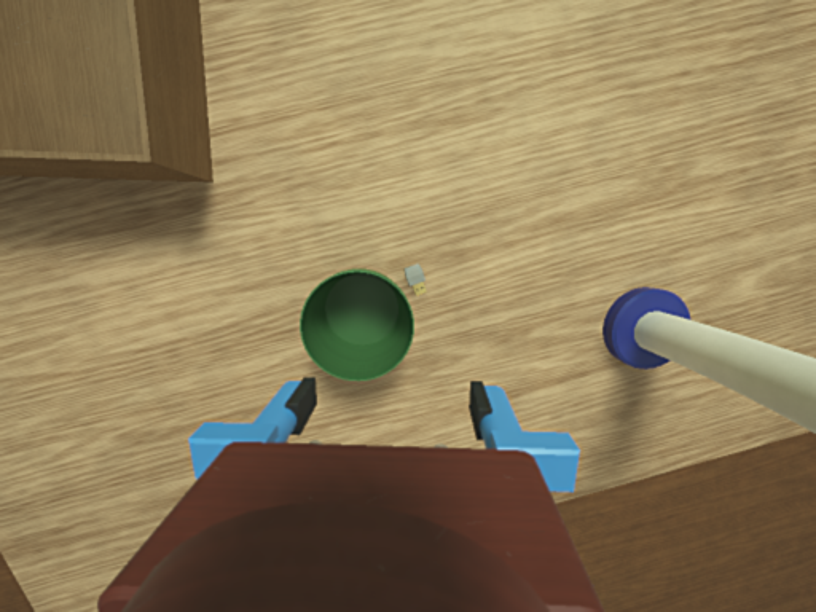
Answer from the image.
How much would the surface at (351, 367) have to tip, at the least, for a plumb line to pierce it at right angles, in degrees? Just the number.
86

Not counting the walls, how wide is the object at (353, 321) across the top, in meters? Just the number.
0.09

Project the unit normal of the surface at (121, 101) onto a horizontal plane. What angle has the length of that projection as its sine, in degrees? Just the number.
0

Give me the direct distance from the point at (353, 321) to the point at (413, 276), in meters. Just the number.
0.08

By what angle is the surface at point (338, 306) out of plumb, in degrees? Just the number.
90

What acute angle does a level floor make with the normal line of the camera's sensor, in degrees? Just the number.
78

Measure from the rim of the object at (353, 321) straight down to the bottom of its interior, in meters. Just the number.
0.07

